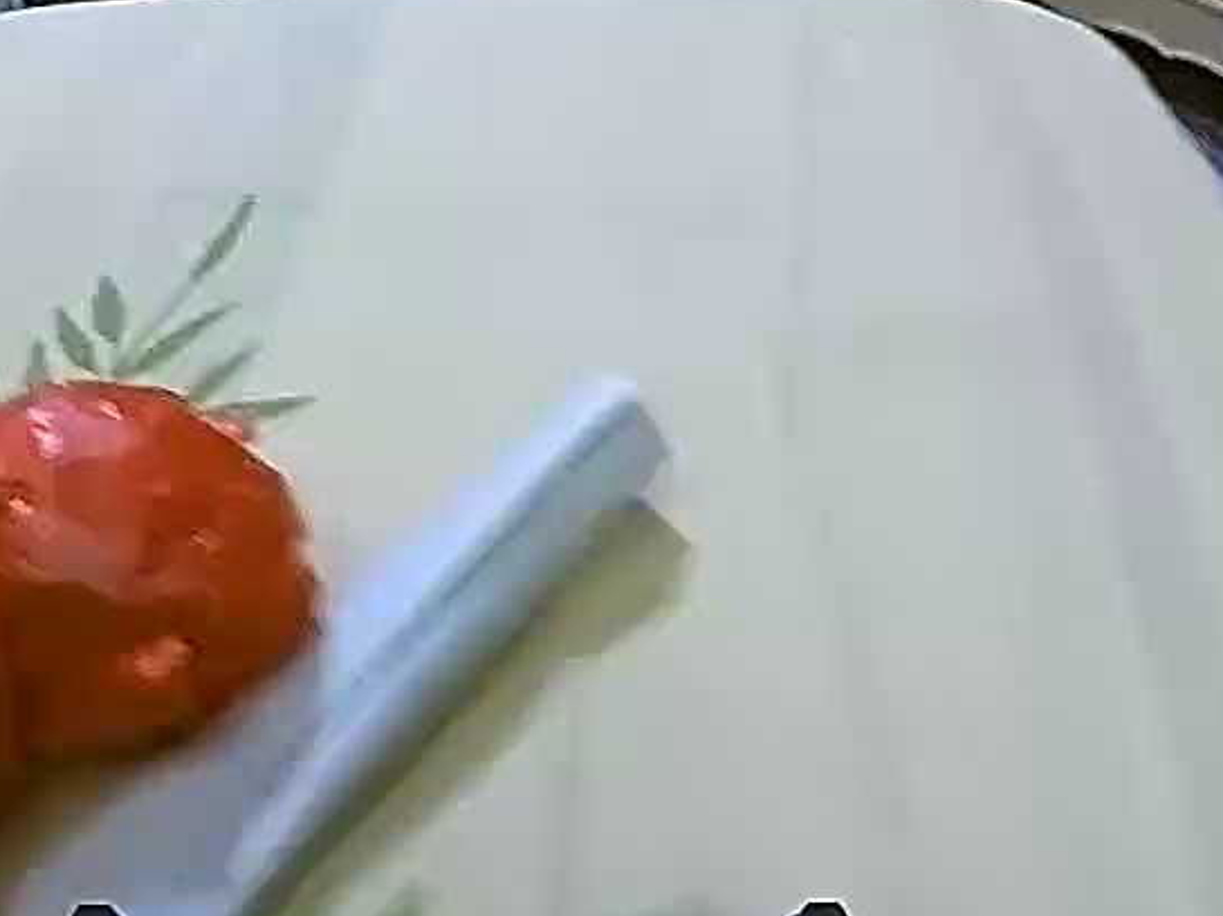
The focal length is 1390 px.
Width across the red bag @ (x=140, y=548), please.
roughly 3.3cm
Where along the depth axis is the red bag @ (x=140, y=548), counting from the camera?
Roughly 13.9cm from the viewpoint.
